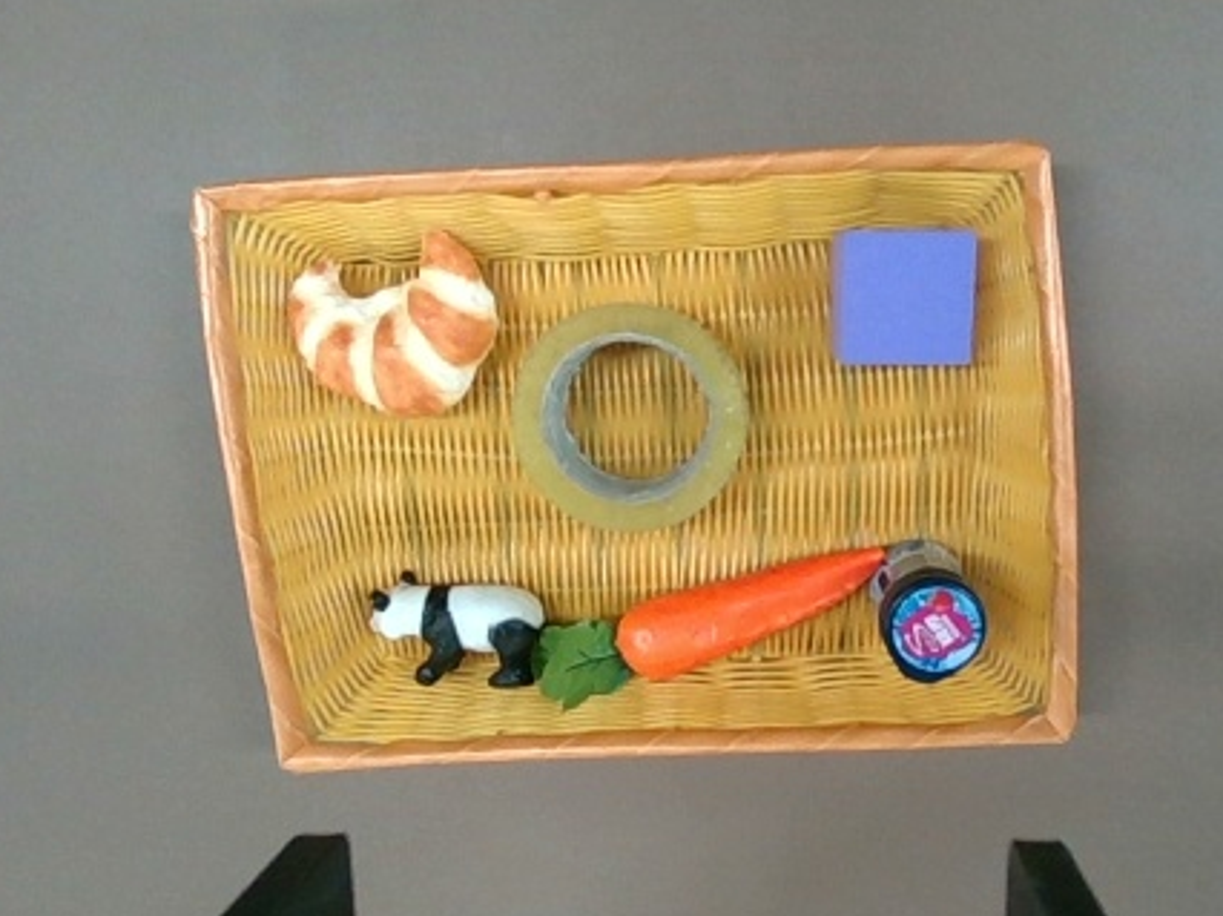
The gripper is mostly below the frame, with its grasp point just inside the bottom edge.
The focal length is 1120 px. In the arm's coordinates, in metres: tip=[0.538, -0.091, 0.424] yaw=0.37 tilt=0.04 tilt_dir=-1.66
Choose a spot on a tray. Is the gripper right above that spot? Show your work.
Tray: at (630, 179)
Going straight down, the gripper lands at: (744, 507)
Offset right in the image: about -0.047 m
Offset up in the image: about 0.159 m
Image right, in the arm's axes = (cos(yaw), sin(yaw)) = (cos(0.37), sin(0.37)) = (0.932, 0.362)
Image up, in the arm's axes = (-sin(yaw), cos(yaw)) = (-0.362, 0.932)
Move = offset right * image right + offset up * image up = -0.047 * (0.932, 0.362) + 0.159 * (-0.362, 0.932) = (-0.101, 0.131) m
New position = tip + move = (0.538, -0.091) + (-0.101, 0.131) = (0.437, 0.040) m
Distance to move = sqrt((-0.101)^2 + 0.131^2) = 0.165 m
Lined up (within 0.02 m)? 0.165 >= 0.02, so no
